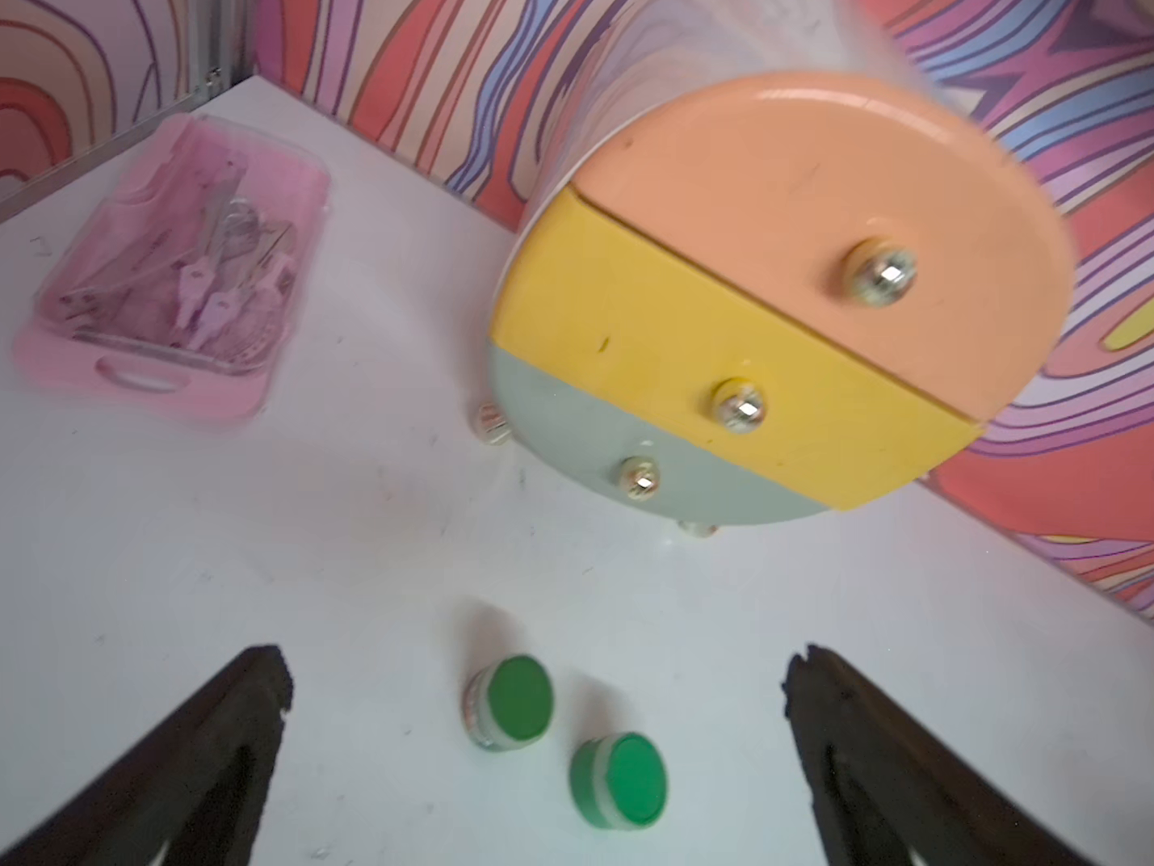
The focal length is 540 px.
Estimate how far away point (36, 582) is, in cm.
21.3
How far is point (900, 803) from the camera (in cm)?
6.9
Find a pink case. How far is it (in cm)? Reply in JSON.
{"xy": [107, 342], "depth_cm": 26.0}
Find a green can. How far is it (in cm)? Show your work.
Pixel: (619, 783)
Edges: (571, 790), (666, 776)
Span in pixels = √((666 - 571)² + (790 - 776)²) = 96 px
Physical span ≈ 4.4 cm
Distance = focal length × physical span / span in pixels = 540 × 4.4 / 96 = 24.8 cm
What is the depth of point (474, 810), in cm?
23.4
